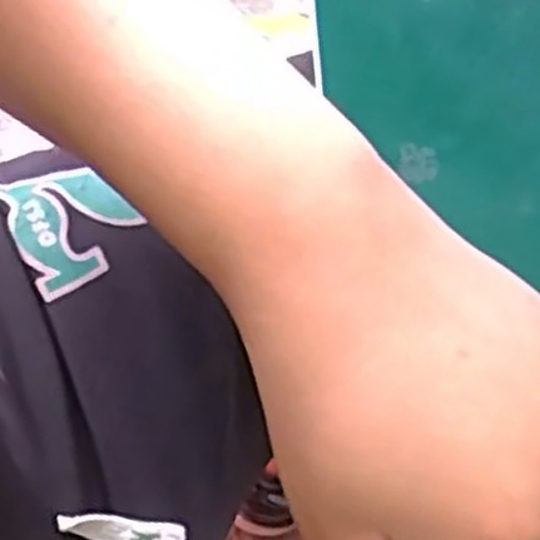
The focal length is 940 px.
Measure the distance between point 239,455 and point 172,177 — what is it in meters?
0.257

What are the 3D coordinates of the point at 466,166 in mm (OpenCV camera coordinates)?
(70, -37, 330)

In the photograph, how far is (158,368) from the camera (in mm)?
472

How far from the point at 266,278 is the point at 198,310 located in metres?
0.241

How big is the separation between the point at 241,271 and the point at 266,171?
0.088 ft

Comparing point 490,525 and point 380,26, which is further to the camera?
point 380,26

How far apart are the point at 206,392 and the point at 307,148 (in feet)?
0.824

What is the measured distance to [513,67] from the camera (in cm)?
33.9

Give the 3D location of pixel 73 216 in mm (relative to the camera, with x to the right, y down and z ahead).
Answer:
(-99, -28, 481)

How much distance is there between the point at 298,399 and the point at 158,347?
0.238 metres

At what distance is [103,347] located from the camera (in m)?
0.464

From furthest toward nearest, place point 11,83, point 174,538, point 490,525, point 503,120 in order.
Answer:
point 174,538 > point 503,120 > point 11,83 > point 490,525

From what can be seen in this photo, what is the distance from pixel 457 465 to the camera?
23.2 cm

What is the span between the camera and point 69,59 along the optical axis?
0.880 feet

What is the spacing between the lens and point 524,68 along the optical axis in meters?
0.338

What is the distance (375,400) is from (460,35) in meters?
0.169

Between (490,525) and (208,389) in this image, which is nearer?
(490,525)

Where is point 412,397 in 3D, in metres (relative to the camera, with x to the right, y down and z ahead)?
(0.036, 0.032, 0.236)

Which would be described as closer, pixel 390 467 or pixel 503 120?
pixel 390 467

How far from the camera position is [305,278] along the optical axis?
0.241 meters

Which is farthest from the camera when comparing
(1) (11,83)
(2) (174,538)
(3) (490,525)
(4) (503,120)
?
(2) (174,538)

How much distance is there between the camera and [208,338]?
0.482 meters

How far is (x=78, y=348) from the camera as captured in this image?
45.9cm
